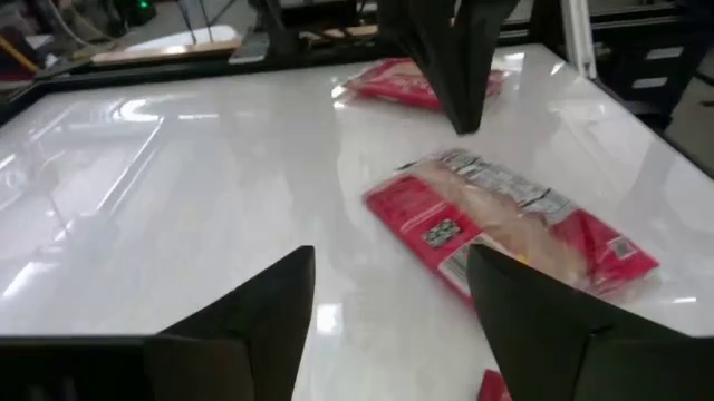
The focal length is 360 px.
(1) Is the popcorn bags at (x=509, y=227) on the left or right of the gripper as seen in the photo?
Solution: Right, I think.
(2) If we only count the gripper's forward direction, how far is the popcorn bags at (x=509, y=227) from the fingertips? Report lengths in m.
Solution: Approx. 0.12 metres.
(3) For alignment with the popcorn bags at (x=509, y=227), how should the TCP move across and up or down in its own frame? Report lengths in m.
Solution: Move the gripper 0.09 metres right and 0.04 metres down.
